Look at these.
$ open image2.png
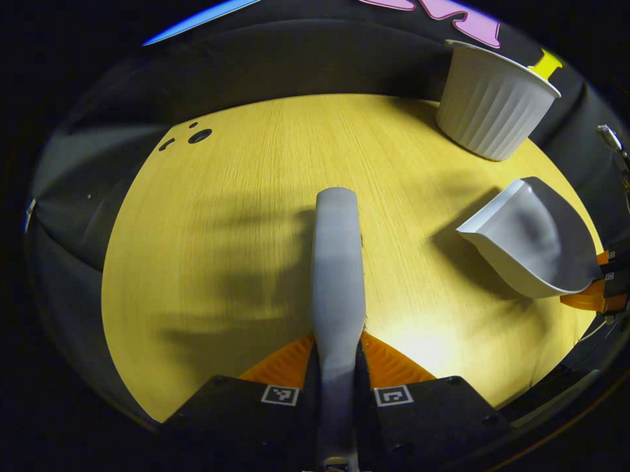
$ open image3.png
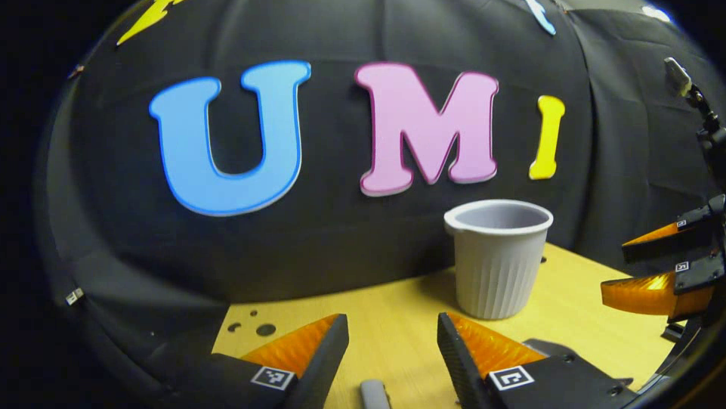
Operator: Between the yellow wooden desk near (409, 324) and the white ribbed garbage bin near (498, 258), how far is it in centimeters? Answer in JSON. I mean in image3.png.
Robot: {"result_cm": 26}
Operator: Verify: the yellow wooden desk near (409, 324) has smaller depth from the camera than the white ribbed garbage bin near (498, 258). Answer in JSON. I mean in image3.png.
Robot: {"result": false}
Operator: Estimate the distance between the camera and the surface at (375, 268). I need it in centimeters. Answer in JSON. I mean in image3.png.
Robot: {"result_cm": 52}
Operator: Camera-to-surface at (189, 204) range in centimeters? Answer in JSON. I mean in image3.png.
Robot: {"result_cm": 38}
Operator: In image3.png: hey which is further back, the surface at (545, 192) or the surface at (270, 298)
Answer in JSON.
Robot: {"result": "surface at (545, 192)"}
